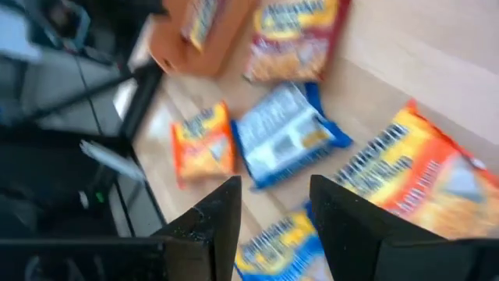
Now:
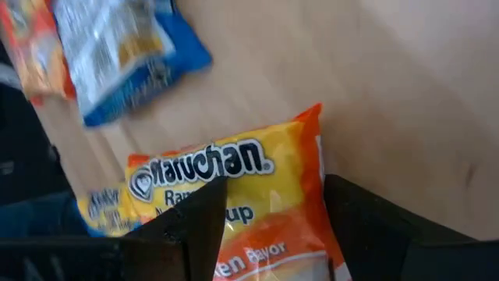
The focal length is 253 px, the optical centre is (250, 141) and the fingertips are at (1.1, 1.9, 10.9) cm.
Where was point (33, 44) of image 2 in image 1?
[208, 144]
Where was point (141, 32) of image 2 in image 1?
[319, 129]
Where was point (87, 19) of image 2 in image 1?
[273, 126]
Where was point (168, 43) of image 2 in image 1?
[330, 134]
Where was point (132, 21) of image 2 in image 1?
[315, 125]
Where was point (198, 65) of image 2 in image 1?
[347, 144]
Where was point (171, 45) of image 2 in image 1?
[332, 135]
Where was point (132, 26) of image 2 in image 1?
[314, 127]
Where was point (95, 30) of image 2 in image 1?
[281, 131]
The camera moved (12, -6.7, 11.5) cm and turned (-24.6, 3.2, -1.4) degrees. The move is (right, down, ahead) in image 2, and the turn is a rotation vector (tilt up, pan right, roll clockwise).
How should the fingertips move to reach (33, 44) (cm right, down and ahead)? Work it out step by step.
In image 1: (208, 144)
Lens distortion: small
Corrected for the turn = (208, 144) rotated by (24.6, -3.2, 1.4) degrees = (190, 27)
Parallax in x = 190 - 33 = 157 px
Pixels from centre = 190 - 250 = -60 px
Depth = (focal length * move right - pixels from centre * move ahead) / parallax = (253 * 12 - (-60) * 11.5) / 157 = (3036 - (-690)) / 157 = 3726 / 157 = 23.7 cm
Right of the camera: about -20.5 cm
Down from the camera: about -9.3 cm
From the fingertips = (right, down, depth) - fingertips = (-20.5, -9.3, 23.7) - (1.1, 1.9, 10.9) = (-21.6, -11.2, 12.8) cm
Between the fingers? no
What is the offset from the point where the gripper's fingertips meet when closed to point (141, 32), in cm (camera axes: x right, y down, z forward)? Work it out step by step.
In image 1: (319, 129)
Lens distortion: small
Corrected for the turn = (319, 129) rotated by (24.6, -3.2, 1.4) degrees = (313, 13)
Parallax in x = 313 - 141 = 172 px
Pixels from centre = 313 - 250 = 63 px
Depth = (focal length * move right - pixels from centre * move ahead) / parallax = (253 * 12 - 63 * 11.5) / 172 = (3036 - 724.5) / 172 = 2311.5 / 172 = 13.4 cm
Right of the camera = (x - centre x) * depth / focal length = (141 - 250) * 13.4 / 253 = -5.8 cm
Down from the camera = (y - centre y) * depth / focal length = (32 - 141) * 13.4 / 253 = -5.8 cm
From the fingertips = (right, down, depth) - fingertips = (-5.8, -5.8, 13.4) - (1.1, 1.9, 10.9) = (-6.9, -7.7, 2.5) cm
Between the fingers? no
